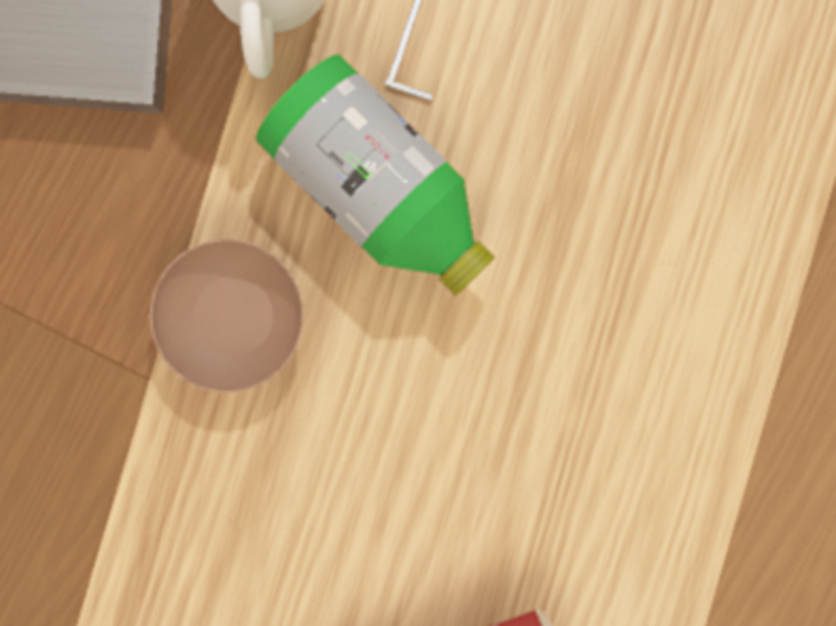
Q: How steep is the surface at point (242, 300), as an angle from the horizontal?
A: Approximately 0°.
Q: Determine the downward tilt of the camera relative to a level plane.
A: Approximately 89°.
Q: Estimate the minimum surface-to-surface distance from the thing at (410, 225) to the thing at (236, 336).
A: Approximately 3.6 centimetres.
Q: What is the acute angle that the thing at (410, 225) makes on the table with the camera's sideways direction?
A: Approximately 45°.
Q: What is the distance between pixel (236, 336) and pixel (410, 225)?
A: Approximately 12.6 centimetres.
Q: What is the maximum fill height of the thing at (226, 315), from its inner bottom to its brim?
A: Approximately 2.2 centimetres.
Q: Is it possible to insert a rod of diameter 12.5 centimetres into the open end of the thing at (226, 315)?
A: No.
